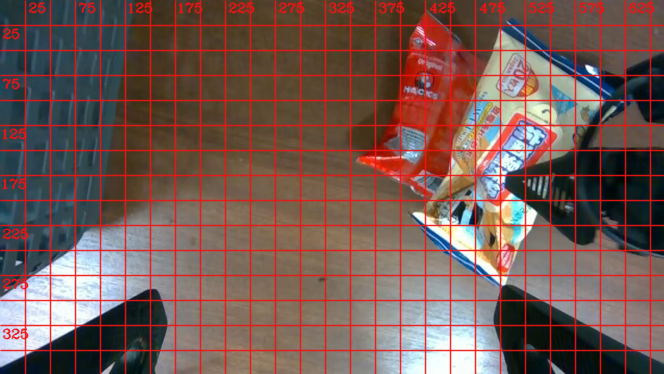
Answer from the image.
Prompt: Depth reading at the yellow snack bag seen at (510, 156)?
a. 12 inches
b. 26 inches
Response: a. 12 inches

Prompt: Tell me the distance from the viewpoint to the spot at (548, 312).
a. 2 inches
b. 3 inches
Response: b. 3 inches

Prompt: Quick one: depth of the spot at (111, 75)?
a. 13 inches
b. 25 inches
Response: a. 13 inches

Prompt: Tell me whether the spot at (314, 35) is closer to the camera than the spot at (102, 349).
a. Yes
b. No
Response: b. No

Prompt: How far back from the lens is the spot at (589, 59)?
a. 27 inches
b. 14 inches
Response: b. 14 inches

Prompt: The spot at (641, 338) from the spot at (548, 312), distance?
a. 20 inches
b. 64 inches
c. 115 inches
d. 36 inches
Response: a. 20 inches

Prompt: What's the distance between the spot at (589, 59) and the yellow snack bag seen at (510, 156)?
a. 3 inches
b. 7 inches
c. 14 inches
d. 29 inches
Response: b. 7 inches

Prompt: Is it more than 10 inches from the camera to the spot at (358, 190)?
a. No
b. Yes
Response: b. Yes

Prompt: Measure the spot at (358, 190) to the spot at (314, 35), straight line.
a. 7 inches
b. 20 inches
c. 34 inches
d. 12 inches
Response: a. 7 inches

